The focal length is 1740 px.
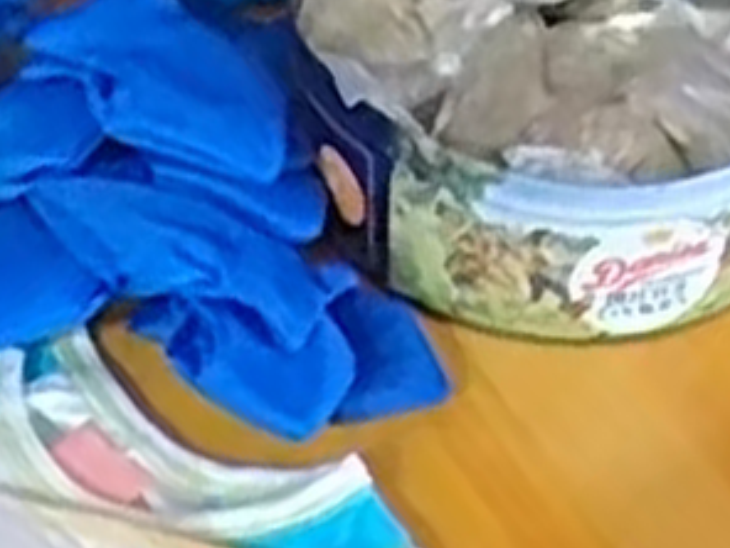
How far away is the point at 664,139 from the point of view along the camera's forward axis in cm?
54.5

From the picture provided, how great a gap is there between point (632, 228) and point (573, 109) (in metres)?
0.04

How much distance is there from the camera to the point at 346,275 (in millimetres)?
568

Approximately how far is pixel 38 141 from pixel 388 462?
0.16 meters

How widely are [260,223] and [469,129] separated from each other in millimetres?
74

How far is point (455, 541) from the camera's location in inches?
20.54

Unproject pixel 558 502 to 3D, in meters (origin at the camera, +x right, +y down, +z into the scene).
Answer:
(0.059, 0.070, 0.529)

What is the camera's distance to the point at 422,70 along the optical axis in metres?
0.58

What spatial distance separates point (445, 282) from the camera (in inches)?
22.28

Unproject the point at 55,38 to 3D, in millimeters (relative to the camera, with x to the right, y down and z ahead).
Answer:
(-103, -79, 593)

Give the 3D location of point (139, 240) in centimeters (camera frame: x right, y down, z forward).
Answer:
(-6.9, -1.0, 54.6)

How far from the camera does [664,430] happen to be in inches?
21.27

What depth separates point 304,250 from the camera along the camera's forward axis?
571 millimetres

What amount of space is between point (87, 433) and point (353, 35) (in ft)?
0.52

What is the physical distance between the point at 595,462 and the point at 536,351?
46 millimetres

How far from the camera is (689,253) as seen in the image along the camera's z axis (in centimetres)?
54.8

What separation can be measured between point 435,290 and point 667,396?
0.08m

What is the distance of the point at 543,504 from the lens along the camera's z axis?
1.736ft
